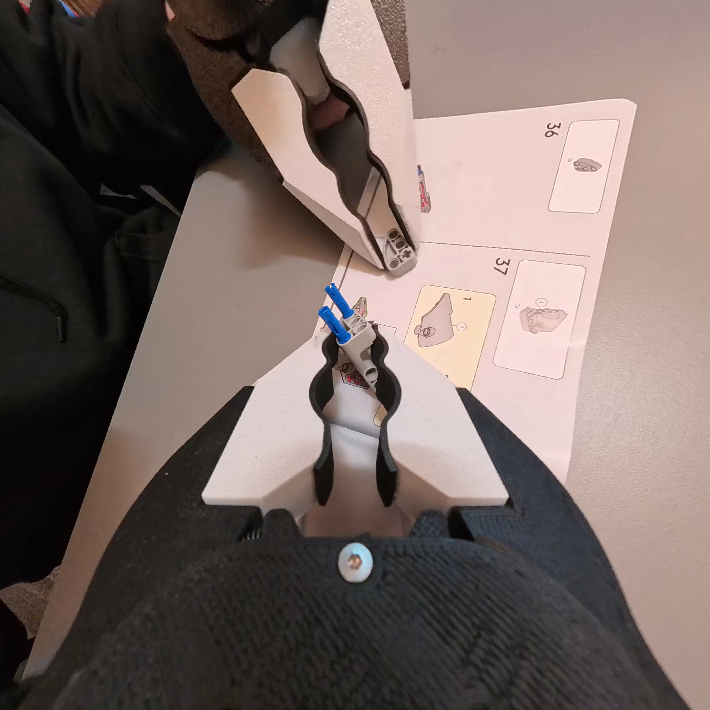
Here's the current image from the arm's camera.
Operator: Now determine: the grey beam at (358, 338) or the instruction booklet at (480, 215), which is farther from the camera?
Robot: instruction booklet
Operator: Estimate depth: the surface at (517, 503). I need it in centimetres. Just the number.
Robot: 6
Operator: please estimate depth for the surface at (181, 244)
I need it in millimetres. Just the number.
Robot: 240
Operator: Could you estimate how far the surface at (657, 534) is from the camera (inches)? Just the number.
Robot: 4
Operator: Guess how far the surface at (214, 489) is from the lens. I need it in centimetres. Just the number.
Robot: 6
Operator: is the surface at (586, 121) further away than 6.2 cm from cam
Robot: Yes.
